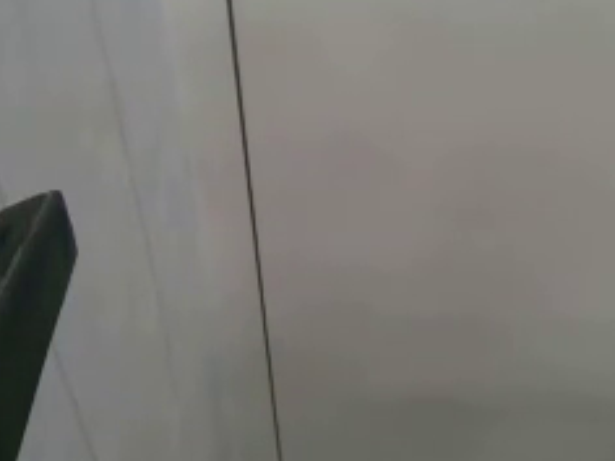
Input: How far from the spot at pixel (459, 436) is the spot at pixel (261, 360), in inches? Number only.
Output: 6.7
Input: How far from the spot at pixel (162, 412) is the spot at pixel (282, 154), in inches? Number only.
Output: 6.1
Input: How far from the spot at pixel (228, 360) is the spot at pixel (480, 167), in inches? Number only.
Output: 8.8
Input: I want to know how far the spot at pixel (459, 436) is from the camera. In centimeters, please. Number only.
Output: 63.8
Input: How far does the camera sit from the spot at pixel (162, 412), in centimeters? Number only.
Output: 43.9
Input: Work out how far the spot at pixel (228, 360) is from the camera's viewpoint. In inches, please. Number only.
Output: 23.0
